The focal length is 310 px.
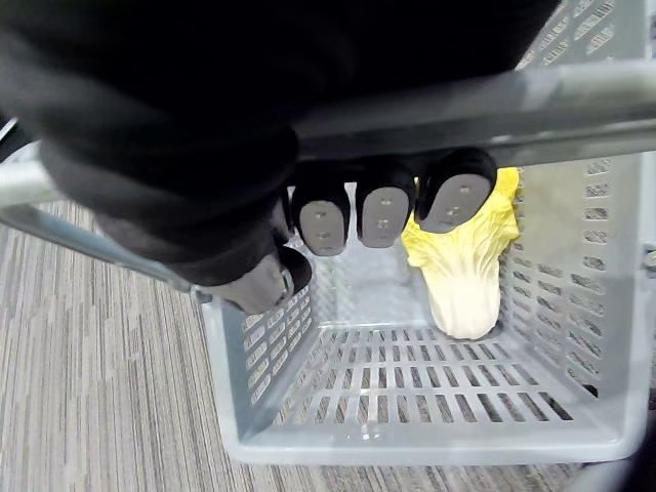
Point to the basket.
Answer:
[431, 436]

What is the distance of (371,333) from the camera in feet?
1.064

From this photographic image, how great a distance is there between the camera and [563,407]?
193 mm

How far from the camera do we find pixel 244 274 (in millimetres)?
79

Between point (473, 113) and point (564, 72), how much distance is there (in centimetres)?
2.1

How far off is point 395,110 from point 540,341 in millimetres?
248

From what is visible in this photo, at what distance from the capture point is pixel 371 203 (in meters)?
0.085

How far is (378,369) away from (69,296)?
789mm

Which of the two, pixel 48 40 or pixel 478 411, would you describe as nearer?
pixel 48 40

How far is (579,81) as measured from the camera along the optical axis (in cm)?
6.5

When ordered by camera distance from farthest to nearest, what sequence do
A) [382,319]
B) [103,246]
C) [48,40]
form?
[382,319] → [103,246] → [48,40]

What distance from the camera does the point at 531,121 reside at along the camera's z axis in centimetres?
7.0

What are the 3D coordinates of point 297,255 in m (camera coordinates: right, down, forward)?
(-0.008, -0.001, 0.108)

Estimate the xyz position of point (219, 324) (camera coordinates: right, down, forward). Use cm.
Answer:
(-5.7, 3.8, 17.6)

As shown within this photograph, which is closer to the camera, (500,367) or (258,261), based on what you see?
(258,261)

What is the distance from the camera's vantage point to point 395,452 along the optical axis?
17.9cm

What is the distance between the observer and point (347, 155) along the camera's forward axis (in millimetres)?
79
